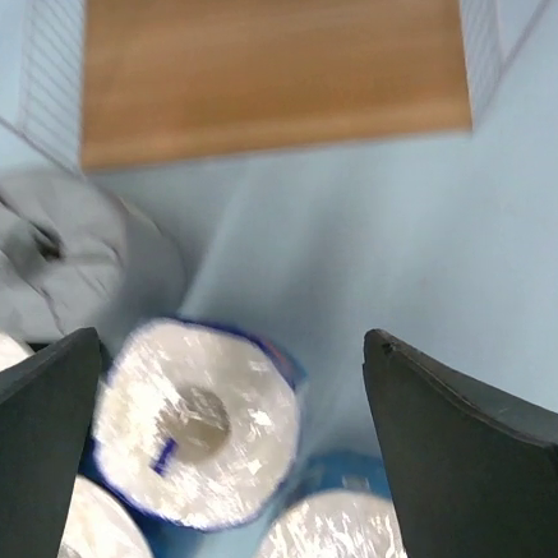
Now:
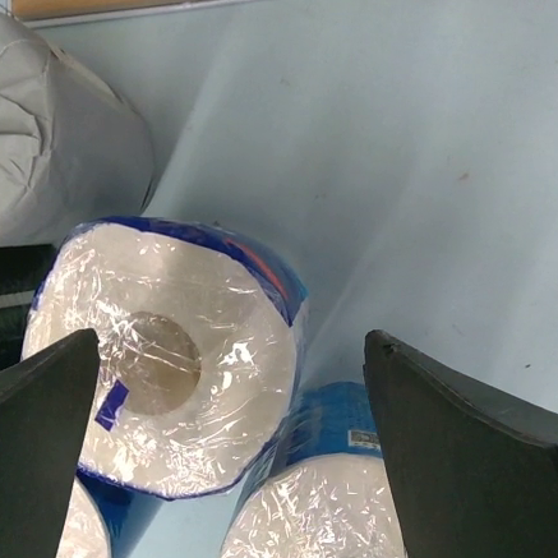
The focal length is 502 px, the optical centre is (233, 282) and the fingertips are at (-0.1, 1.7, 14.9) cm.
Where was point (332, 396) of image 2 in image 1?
[330, 458]
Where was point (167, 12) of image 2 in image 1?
[195, 167]
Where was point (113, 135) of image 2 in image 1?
[159, 259]
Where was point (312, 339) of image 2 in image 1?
[313, 414]
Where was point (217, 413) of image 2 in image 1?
[244, 460]
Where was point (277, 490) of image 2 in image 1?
[290, 521]
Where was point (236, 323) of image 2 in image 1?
[255, 391]
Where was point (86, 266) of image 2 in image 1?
[145, 350]
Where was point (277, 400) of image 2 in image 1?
[289, 449]
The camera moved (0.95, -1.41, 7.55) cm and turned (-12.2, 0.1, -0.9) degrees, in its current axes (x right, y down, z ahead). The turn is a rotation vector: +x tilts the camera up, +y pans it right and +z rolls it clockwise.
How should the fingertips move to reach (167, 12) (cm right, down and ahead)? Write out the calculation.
Same point in image 1: (195, 167)
Lens distortion: small, but the point shifts too little to triangulate reliably
Estimated depth ≈ 28.7 cm
Right of the camera ≈ -3.8 cm
Down from the camera ≈ -15.6 cm
From the fingertips = (right, down, depth) - fingertips = (-3.8, -15.6, 28.7) - (-0.1, 1.7, 14.9) = (-3.7, -17.3, 13.8) cm
Would the fingertips close on that exact spot? no
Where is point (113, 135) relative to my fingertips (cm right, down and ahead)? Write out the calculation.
Same point in image 1: (159, 259)
Lens distortion: small
Corrected for the turn = (159, 259) rotated by (12.2, -0.1, 0.9) degrees = (157, 148)
Disparity in x = 157 - 113 = 44 px
Pixels from centre = 157 - 233 = -76 px
Depth = (focal length × move right - pixels from centre × move ahead) / disparity = (502 × 0.95 - (-76) × 7.55) / 44 = (476.9 - (-573.8)) / 44 = 1050.7 / 44 = 23.9 cm
Right of the camera = (x - centre x) × depth / focal length = (113 - 233) × 23.9 / 502 = -5.7 cm
Down from the camera = (y - centre y) × depth / focal length = (135 - 282) × 23.9 / 502 = -7.0 cm
From the fingertips = (right, down, depth) - fingertips = (-5.7, -7.0, 23.9) - (-0.1, 1.7, 14.9) = (-5.6, -8.7, 9.0) cm
Would the fingertips close on that exact spot? no
